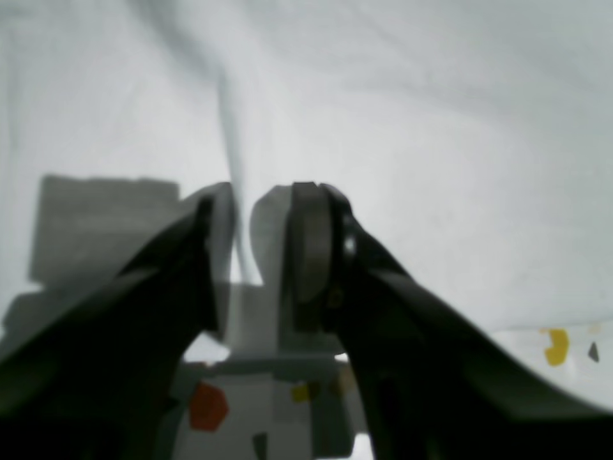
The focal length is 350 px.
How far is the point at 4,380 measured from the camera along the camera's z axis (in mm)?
46

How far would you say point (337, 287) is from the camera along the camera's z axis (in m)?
0.09

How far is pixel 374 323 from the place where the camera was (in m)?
0.08

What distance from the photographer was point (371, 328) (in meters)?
0.08

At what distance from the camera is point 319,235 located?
9.0 centimetres

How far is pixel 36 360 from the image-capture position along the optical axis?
1.97 inches

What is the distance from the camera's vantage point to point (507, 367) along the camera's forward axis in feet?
0.19

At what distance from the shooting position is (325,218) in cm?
9.1
